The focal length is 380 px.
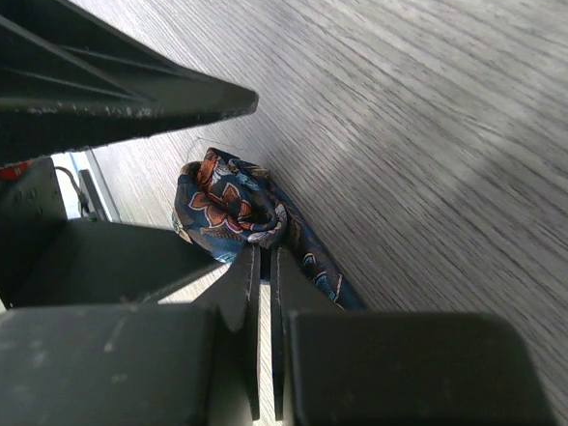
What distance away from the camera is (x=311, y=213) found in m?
0.143

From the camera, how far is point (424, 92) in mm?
98

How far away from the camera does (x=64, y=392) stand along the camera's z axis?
0.098 ft

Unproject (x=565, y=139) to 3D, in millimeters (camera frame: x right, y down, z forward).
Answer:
(56, -15, 76)

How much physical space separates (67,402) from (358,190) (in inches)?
4.08

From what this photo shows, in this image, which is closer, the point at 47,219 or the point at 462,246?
the point at 462,246

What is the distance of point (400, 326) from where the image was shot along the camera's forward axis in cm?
3.4

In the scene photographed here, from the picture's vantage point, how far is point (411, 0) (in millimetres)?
96

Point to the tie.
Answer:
[228,206]

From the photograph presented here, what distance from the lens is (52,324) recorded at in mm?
33

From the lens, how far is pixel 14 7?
0.365 ft

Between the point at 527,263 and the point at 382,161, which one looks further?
the point at 382,161

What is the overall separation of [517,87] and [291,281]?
6.9 centimetres

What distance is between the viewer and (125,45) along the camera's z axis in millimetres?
121

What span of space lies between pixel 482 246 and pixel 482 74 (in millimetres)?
41

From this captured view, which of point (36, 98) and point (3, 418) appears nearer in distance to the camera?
point (3, 418)

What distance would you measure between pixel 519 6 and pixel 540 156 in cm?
3.1

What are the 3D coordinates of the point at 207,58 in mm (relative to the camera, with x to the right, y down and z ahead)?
(-38, -76, 184)
